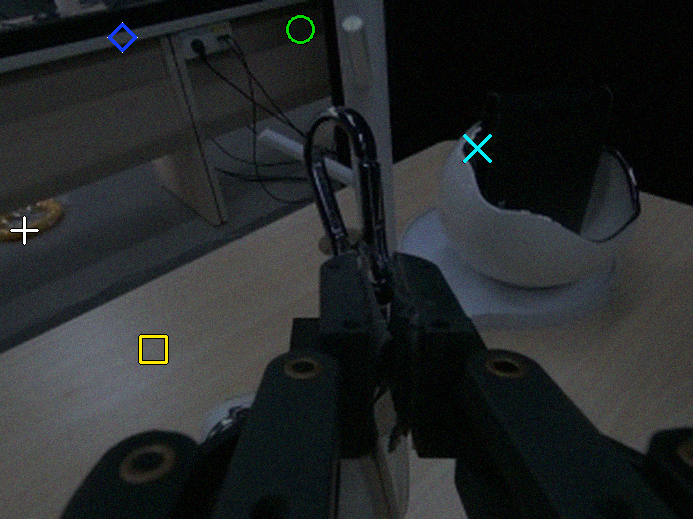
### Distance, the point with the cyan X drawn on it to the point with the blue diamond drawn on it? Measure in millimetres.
1177 millimetres

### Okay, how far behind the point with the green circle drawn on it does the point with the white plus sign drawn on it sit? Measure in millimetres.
276 millimetres

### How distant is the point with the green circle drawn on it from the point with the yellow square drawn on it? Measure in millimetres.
1421 millimetres

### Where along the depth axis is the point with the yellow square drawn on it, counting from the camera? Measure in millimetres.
351 millimetres

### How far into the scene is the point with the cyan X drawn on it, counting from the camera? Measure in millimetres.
316 millimetres

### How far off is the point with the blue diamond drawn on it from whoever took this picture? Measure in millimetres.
1164 millimetres

